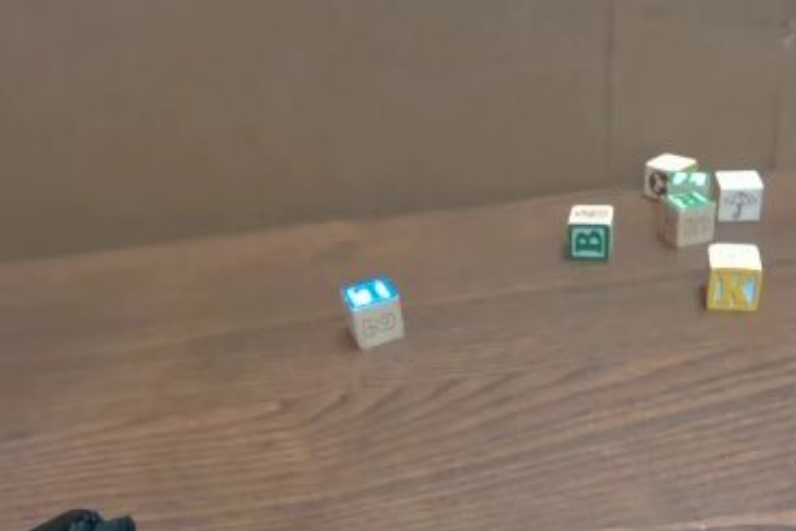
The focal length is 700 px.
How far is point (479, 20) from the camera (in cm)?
56.1
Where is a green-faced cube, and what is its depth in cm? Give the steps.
Pixel: (687, 208)
Opposite edges: (661, 219), (715, 219)
Span in the image = 715 − 661 = 54 px
Real span ≈ 3.8 cm
Distance = focal length × real span ÷ span in the image = 700 × 3.8 ÷ 54 = 49.3 cm
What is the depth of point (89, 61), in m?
0.58
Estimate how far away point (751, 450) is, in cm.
33.2
